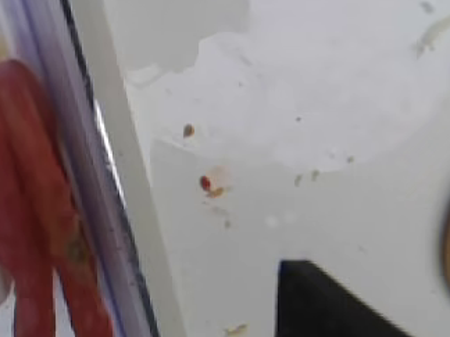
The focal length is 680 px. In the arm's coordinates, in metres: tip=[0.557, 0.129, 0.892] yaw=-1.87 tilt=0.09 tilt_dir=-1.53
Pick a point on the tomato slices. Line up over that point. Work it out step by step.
Tomato slices: at (31, 229)
Spot straight below the gripper: (101, 131)
Error right in the picture ≈ -0.022 m
Error up in the picture ≈ -0.015 m
Picture right, in the arm's axes = (cos(yaw), sin(yaw)) = (cos(-1.87), sin(-1.87)) = (-0.295, -0.956)
Picture up, in the arm's axes = (-sin(yaw), cos(yaw)) = (0.956, -0.295)
Move = error right · picture right + error up · picture up = -0.022 · (-0.295, -0.956) + (-0.015) · (0.956, -0.295) = (-0.008, 0.025) m
New position = tip + move = (0.557, 0.129) + (-0.008, 0.025) = (0.549, 0.154) m
Distance to move = √((-0.008)² + 0.025²) = 0.026 m
Lined up before the move (within 0.02 m)? 0.026 ≥ 0.02, so no
